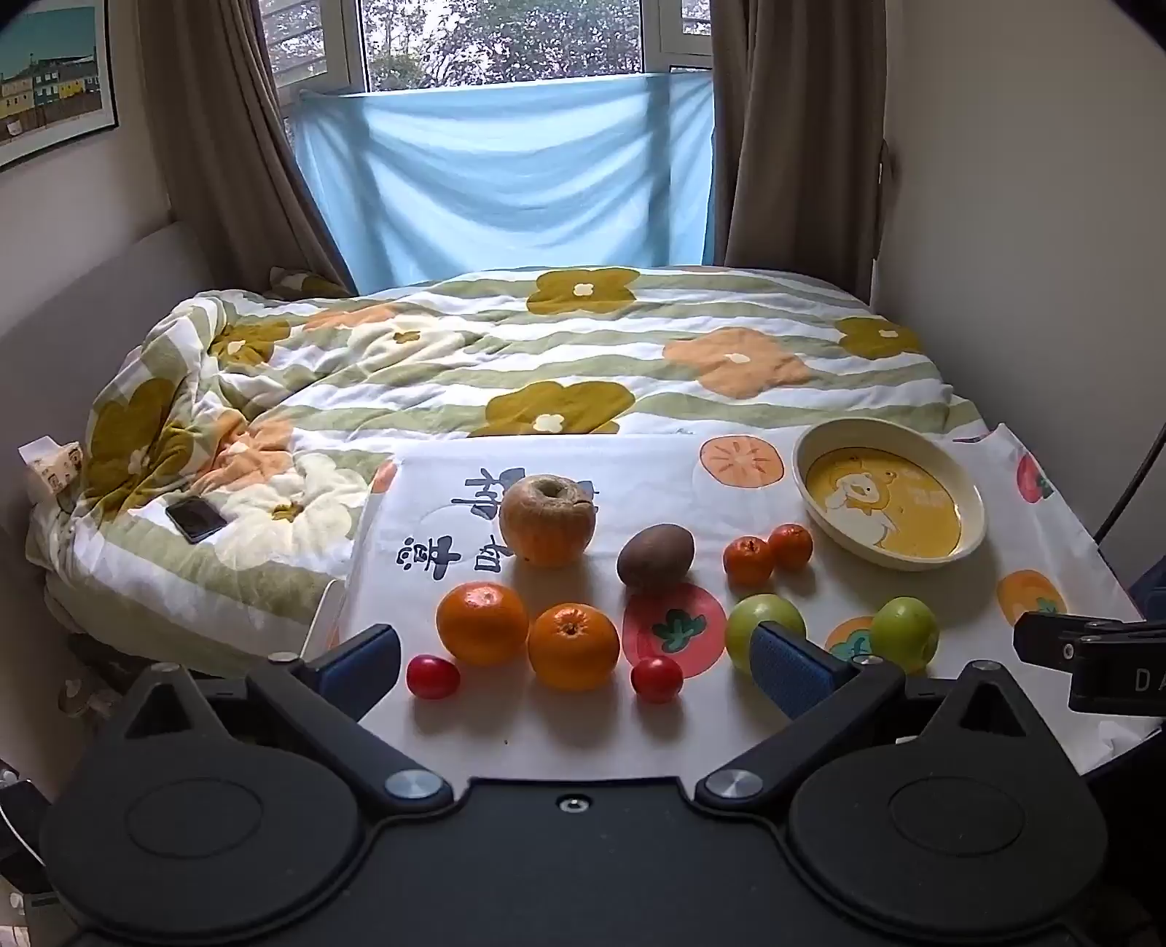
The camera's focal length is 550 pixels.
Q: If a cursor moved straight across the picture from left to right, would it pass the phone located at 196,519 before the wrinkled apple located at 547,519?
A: Yes
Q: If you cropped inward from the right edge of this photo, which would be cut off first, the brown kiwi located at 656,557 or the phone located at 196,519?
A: The brown kiwi
